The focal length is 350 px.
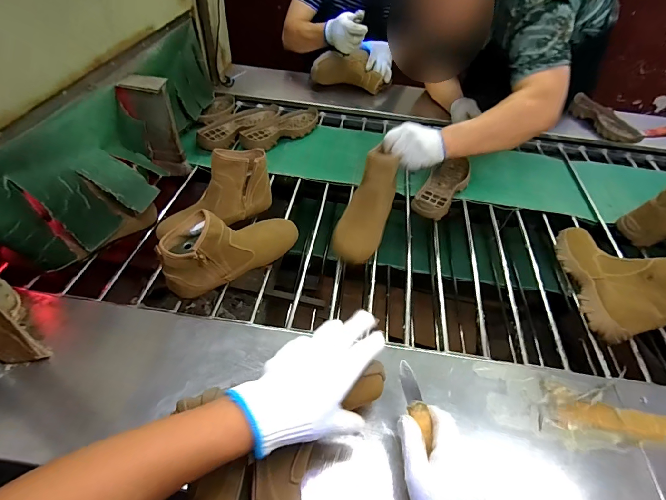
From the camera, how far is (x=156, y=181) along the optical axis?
85.4cm

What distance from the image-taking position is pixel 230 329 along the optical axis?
0.580 metres

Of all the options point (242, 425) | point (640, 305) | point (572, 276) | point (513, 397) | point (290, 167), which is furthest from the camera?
point (290, 167)

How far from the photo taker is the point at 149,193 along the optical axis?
69.4cm

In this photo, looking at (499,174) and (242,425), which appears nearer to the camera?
(242,425)

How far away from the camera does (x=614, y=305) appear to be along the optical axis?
643 mm

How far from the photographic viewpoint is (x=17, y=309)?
53.5cm

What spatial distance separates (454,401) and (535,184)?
0.721 metres

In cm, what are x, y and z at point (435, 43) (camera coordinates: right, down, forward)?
(30.2, -60.7, 104.0)

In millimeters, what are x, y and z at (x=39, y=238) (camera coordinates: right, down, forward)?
(-484, -18, 582)

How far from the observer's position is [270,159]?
37.32 inches

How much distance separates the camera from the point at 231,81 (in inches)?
46.33

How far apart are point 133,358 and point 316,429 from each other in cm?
33.4

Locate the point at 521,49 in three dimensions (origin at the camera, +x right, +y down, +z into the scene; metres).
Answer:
(0.411, -0.436, 0.770)

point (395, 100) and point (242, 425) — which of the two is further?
point (395, 100)

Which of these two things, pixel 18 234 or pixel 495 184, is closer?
pixel 18 234

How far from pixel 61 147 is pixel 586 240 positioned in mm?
1008

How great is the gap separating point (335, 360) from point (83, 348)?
40.9cm

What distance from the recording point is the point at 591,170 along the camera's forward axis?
3.398 ft

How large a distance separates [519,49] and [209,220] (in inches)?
29.53

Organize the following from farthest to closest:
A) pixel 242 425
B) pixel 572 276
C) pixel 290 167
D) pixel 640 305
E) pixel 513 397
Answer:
1. pixel 290 167
2. pixel 572 276
3. pixel 640 305
4. pixel 513 397
5. pixel 242 425

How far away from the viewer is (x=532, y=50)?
75.8 centimetres

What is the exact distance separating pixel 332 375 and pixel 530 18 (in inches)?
33.15
